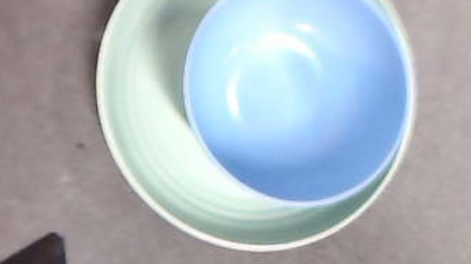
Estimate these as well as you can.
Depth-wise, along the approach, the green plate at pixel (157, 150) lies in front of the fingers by 24.9 centimeters.
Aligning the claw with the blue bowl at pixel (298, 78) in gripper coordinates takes 1.5 centimeters right and 6.6 centimeters down.
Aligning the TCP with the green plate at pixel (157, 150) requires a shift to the left.
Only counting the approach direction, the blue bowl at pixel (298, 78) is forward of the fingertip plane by 29.0 centimeters.
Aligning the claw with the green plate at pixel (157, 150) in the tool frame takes 7.2 centimeters left and 9.8 centimeters down.
